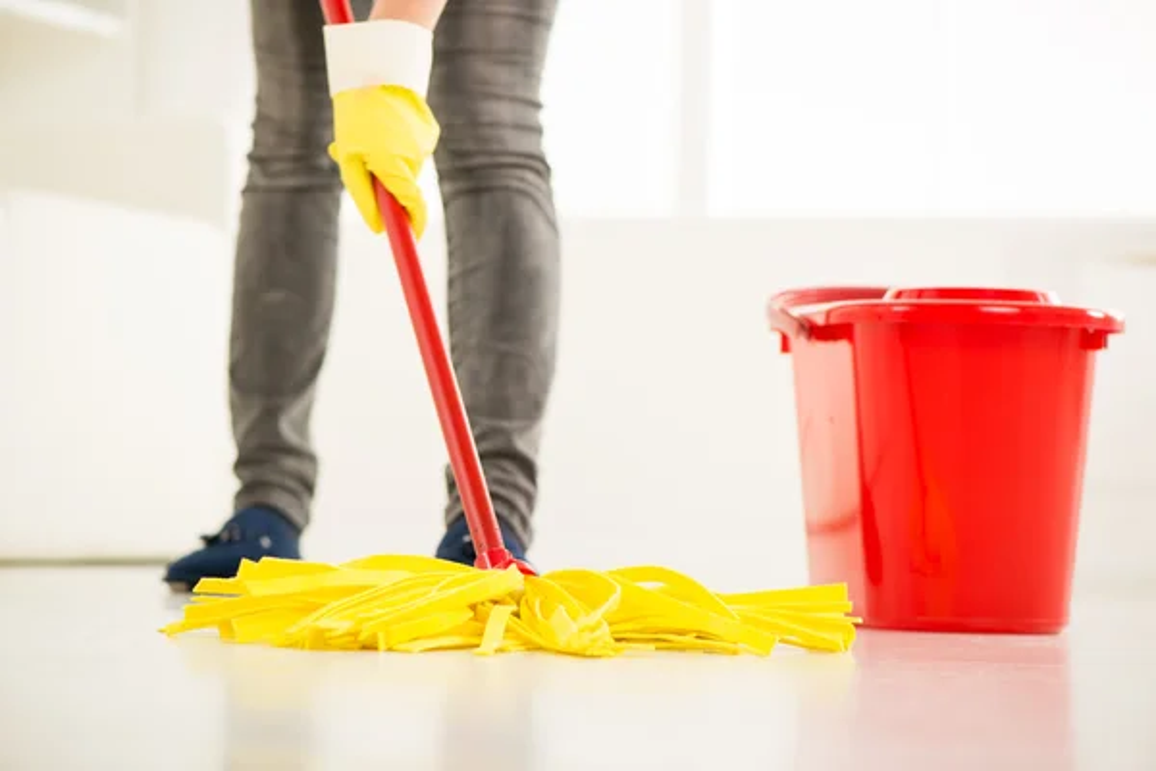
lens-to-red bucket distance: 2.32 metres
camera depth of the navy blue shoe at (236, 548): 2.49 metres
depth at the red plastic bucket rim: 2.31 metres
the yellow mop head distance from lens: 1.99 metres
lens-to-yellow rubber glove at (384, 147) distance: 2.16 metres
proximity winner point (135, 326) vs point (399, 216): point (399, 216)
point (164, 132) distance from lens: 3.19 metres
